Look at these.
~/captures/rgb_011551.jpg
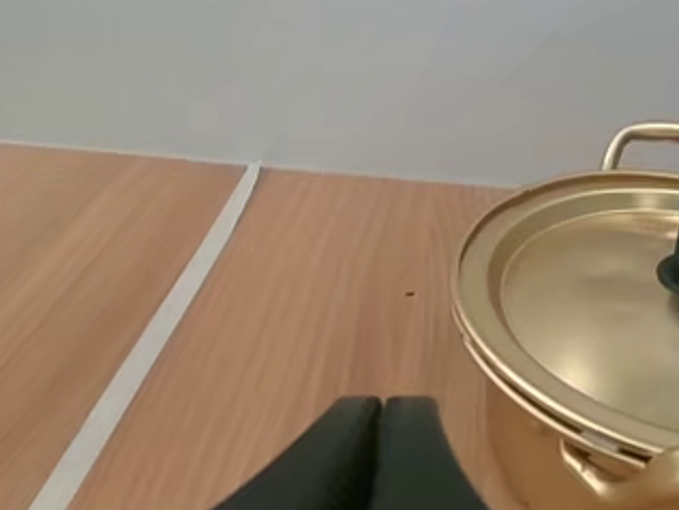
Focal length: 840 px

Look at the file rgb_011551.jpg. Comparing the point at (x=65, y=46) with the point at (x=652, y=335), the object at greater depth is the point at (x=65, y=46).
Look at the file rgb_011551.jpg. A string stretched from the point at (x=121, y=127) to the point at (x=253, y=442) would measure 263 millimetres.
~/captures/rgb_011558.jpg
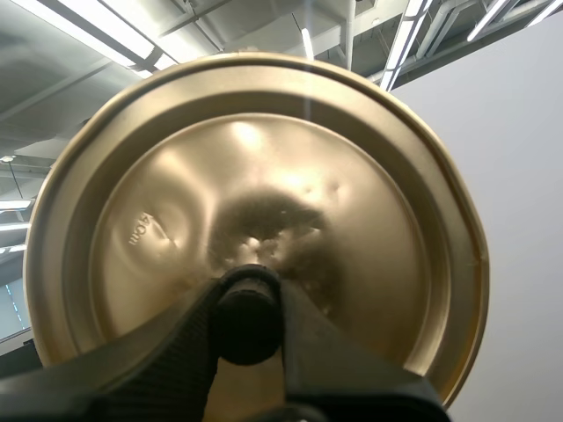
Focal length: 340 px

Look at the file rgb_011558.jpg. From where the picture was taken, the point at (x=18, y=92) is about 2893 millimetres away.
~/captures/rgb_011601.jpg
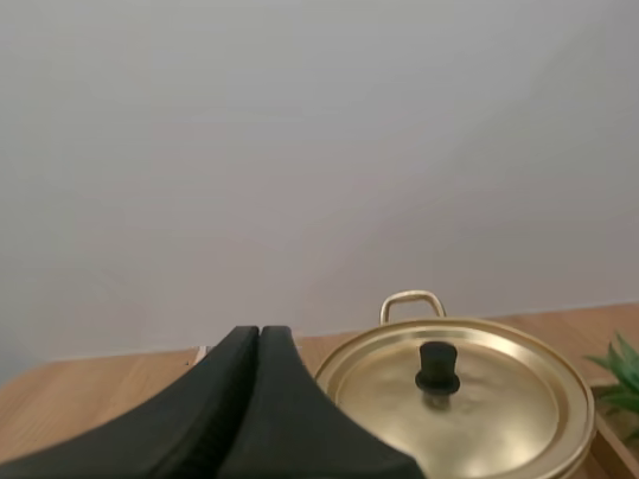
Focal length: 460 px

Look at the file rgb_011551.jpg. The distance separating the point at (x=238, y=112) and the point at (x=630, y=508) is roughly 346 millimetres.
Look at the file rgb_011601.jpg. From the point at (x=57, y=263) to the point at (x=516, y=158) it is 484 millimetres.
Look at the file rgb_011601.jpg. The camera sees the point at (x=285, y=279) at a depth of 493 millimetres.
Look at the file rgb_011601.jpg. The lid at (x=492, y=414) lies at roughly 270 millimetres from the camera.
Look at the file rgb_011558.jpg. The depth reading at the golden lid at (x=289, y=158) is 134 millimetres.
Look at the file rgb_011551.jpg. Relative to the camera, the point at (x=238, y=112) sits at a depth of 497 millimetres.
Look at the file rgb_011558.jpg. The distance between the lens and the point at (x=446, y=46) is 4385 millimetres.
